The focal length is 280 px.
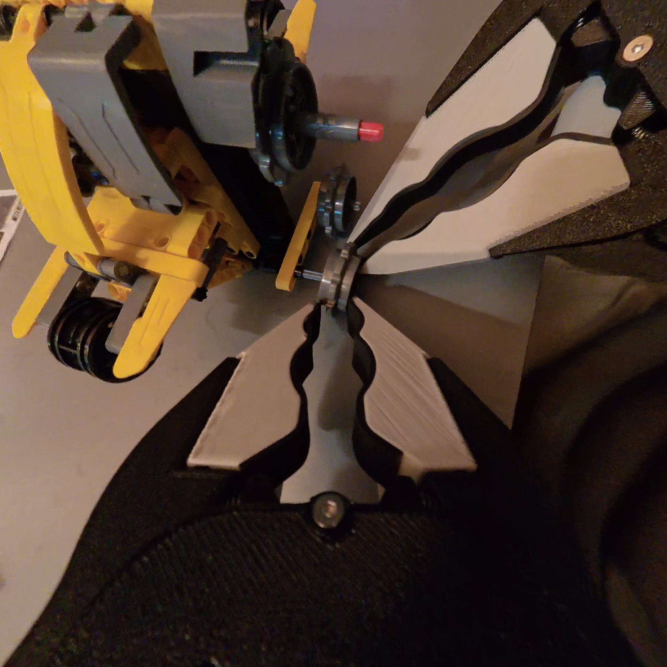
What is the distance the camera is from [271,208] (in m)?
0.145

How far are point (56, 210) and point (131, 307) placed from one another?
33 mm

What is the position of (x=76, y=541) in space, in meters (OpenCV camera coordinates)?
(-0.134, 0.108, 0.146)

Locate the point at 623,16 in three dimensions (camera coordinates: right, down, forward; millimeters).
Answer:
(83, -91, 80)

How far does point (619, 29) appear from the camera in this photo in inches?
3.20

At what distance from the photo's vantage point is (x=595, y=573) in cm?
14.2

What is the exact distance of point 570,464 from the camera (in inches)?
6.86

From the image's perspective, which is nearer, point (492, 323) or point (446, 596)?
point (446, 596)

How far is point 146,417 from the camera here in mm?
162

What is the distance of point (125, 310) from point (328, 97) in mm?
228

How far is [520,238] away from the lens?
10.2 cm

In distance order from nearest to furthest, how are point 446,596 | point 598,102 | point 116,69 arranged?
point 446,596 → point 116,69 → point 598,102

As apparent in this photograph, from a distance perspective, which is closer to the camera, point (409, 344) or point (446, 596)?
point (446, 596)

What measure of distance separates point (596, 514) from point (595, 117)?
0.616 ft

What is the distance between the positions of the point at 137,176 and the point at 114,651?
0.103 m

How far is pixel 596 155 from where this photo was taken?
0.290 feet

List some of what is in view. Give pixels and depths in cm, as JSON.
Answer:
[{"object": "small grey toothed wheel", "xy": [337, 278], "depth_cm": 13.4}, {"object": "yellow beam", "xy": [297, 238], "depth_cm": 15.4}]

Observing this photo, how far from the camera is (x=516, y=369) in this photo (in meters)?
0.144
